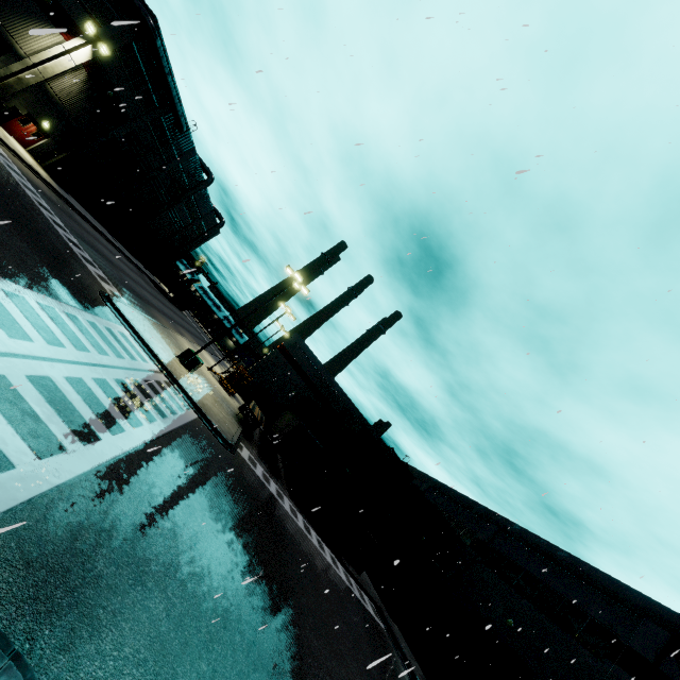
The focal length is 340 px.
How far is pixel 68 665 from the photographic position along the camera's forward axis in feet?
12.6

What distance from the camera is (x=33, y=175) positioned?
25.9 meters

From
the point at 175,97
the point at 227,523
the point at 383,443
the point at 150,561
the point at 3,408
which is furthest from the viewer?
the point at 383,443

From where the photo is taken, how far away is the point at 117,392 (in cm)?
1058

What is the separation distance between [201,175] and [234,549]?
51.8 metres

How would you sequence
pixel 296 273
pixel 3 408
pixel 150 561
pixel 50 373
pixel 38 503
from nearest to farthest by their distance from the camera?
1. pixel 38 503
2. pixel 3 408
3. pixel 150 561
4. pixel 50 373
5. pixel 296 273

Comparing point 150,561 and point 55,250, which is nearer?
point 150,561

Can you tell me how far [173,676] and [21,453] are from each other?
163 inches

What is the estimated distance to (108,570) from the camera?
210 inches

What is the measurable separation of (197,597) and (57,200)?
33820 millimetres

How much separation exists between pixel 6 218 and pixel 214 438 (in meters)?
12.4

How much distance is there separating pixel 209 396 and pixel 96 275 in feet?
32.8

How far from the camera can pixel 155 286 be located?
54.4 metres

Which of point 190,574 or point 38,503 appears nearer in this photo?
point 38,503

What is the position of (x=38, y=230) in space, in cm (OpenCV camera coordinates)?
(-1424, -520, 1608)

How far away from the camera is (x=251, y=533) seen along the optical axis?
1213 centimetres

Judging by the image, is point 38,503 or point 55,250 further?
point 55,250

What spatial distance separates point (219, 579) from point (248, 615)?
42.4 inches

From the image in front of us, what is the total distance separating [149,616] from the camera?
538cm

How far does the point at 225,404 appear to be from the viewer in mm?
27531

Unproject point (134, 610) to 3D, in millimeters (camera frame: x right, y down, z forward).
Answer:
(-3149, 4141, 5207)

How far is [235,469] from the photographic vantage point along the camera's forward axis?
16641mm

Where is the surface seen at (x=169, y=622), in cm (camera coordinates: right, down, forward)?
(-284, 471, 567)
